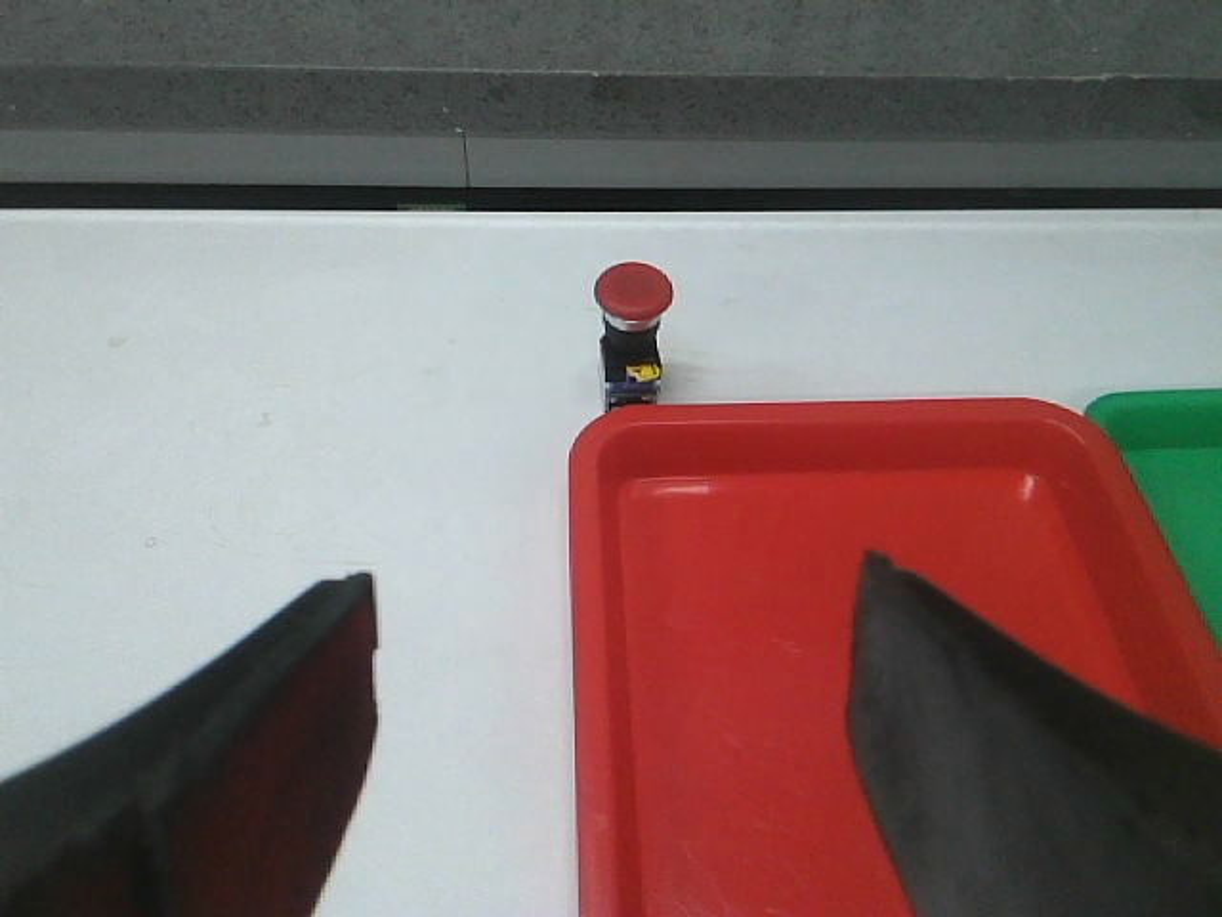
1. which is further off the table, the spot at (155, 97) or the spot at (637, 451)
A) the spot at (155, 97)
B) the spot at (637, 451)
A
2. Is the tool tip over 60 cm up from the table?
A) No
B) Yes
A
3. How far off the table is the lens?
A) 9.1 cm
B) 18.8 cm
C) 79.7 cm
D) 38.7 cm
D
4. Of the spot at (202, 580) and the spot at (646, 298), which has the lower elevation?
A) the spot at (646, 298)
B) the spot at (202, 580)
B
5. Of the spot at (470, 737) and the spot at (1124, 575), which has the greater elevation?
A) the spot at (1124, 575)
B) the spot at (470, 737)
A
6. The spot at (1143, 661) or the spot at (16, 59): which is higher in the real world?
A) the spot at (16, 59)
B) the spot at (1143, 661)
A
